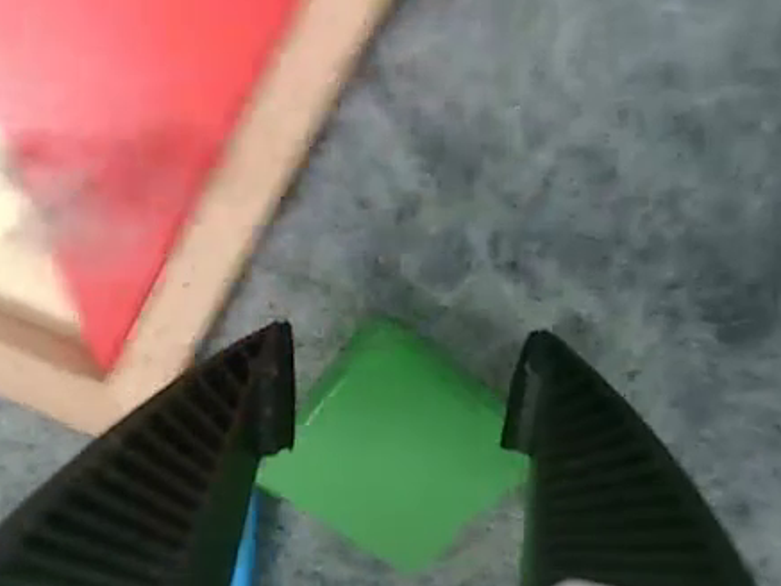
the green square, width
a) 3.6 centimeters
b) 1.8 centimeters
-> a)
